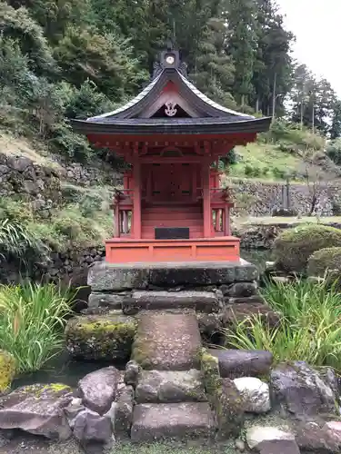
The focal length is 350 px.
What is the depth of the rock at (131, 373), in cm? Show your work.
Edge pixels: (134, 361), (128, 385)
Physical span ≈ 24.8 cm
Span in pixels = √((134 − 128)² + (385 − 361)²) = 25 px
Distance from the camera = focal length × physical span ÷ span in pixels = 350 × 24.8 ÷ 25 = 347.2 cm
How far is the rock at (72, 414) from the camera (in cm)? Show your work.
Edge pixels: (79, 397), (71, 428)
Physical span ≈ 26.8 cm
Span in pixels = √((79 − 71)² + (428 − 397)²) = 32 px
Distance from the camera = focal length × physical span ÷ span in pixels = 350 × 26.8 ÷ 32 = 293.1 cm
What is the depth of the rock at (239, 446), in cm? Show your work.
Edge pixels: (240, 439), (240, 452)
Physical span ≈ 10.2 cm
Span in pixels = 452 − 439 = 13 px
Distance from the camera = focal length × physical span ÷ span in pixels = 350 × 10.2 ÷ 13 = 274.6 cm
